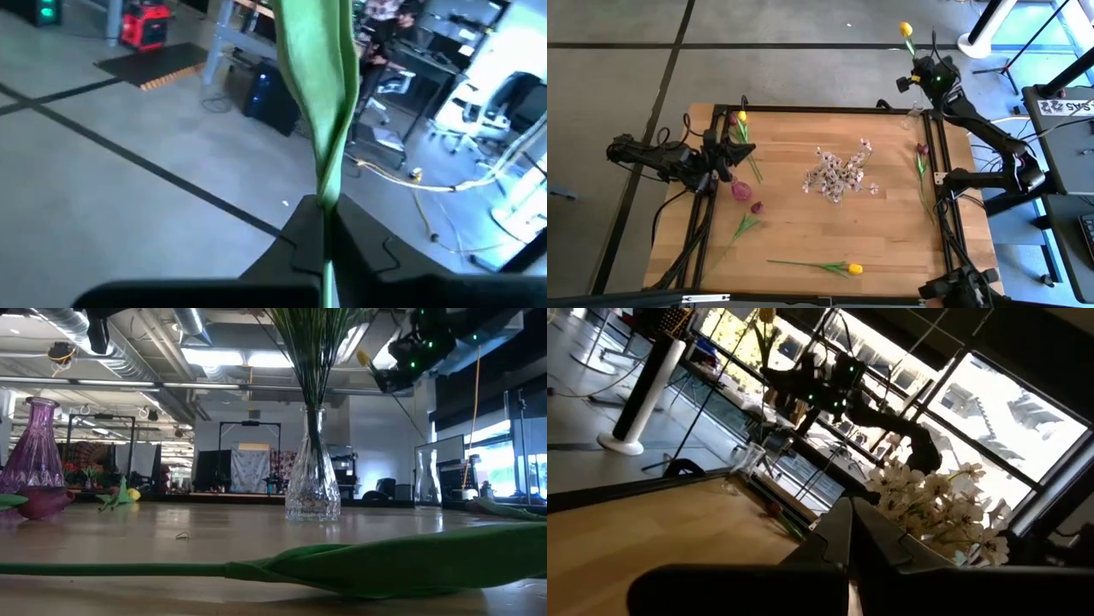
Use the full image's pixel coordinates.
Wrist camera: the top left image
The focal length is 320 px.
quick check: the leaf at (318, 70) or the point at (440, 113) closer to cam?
leaf at (318, 70)
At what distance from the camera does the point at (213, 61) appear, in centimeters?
294.0
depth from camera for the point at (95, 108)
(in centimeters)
211.9
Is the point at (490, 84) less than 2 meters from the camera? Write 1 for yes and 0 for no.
0
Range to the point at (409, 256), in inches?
2.5
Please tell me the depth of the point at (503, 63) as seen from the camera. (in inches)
157.3
